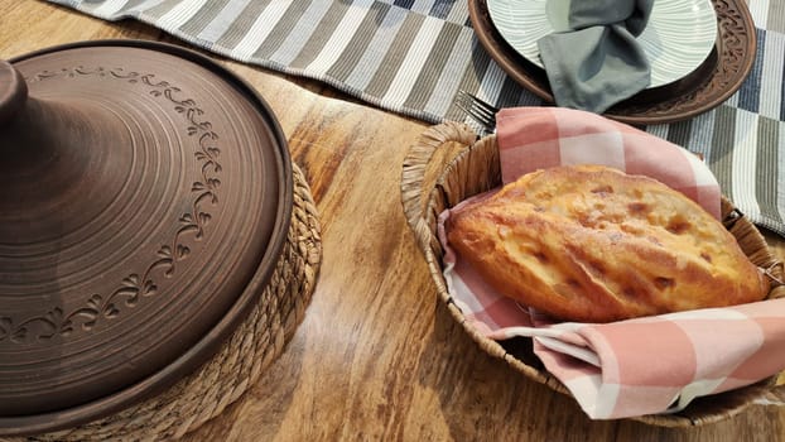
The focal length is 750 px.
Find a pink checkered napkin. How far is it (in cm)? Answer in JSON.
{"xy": [597, 148], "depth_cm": 61.1}
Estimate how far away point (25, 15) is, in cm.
80.2
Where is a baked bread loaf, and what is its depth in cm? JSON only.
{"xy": [602, 246], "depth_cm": 53.4}
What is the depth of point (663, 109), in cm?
70.1
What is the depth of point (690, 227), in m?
0.558
